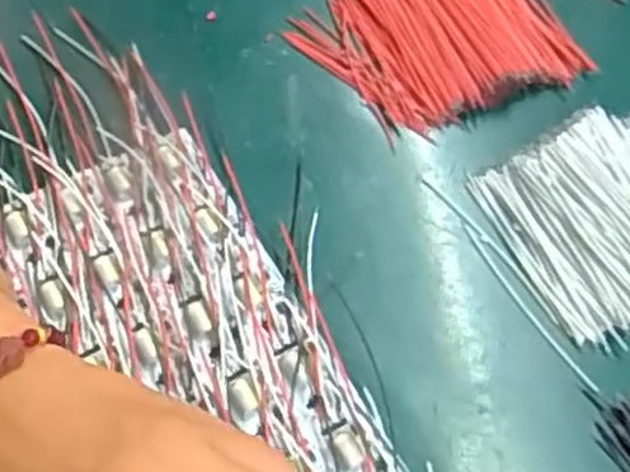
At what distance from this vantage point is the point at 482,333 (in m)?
0.336

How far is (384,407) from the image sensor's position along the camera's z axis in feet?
1.033

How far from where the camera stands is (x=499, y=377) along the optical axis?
0.328 metres

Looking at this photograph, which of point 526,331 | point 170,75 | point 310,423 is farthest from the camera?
point 170,75

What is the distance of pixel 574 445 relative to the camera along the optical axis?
1.045 ft

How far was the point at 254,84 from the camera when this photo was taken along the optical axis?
14.94 inches

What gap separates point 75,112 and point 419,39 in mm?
163

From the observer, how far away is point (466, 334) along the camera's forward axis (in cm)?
33.4

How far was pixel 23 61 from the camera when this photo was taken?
0.369 m

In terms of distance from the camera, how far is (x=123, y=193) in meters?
0.342

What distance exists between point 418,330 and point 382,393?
31 millimetres

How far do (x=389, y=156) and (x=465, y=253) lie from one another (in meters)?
0.055

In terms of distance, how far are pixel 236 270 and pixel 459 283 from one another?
91 millimetres

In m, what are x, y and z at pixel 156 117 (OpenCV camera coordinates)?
(-0.071, -0.053, 0.362)

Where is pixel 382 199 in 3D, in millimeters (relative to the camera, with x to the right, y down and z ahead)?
(29, -16, 359)

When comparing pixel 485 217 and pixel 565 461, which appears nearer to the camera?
pixel 565 461

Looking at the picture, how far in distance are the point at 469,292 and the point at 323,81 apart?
0.119 m

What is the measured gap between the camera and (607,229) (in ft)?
1.137

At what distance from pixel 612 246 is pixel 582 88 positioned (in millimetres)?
90

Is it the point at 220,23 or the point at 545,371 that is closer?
the point at 545,371

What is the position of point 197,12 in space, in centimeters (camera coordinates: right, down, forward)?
(-5.7, -10.9, 39.6)

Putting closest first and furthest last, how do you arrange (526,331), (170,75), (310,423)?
(310,423) → (526,331) → (170,75)
